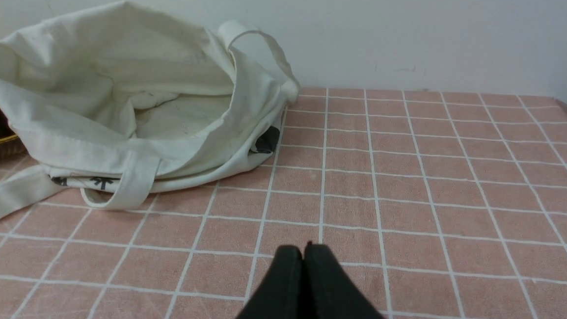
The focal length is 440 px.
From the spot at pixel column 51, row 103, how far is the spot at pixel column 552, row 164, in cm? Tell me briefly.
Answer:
I get 47.3 cm.
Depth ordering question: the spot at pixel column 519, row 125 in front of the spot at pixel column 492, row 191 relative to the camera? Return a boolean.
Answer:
false
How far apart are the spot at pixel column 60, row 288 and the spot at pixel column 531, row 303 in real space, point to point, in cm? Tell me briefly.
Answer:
About 31.5 cm.
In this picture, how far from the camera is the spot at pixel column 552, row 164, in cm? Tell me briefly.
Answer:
It's 45.0 cm away.
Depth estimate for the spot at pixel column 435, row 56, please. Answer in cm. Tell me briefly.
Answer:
It's 56.1 cm away.
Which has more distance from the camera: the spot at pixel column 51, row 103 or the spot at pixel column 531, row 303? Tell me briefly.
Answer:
Farther: the spot at pixel column 51, row 103
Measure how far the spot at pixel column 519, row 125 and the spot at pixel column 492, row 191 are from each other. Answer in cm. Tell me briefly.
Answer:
Roughly 15.0 cm.
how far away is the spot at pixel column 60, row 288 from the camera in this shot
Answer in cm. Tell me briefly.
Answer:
I'd estimate 29.2 cm.
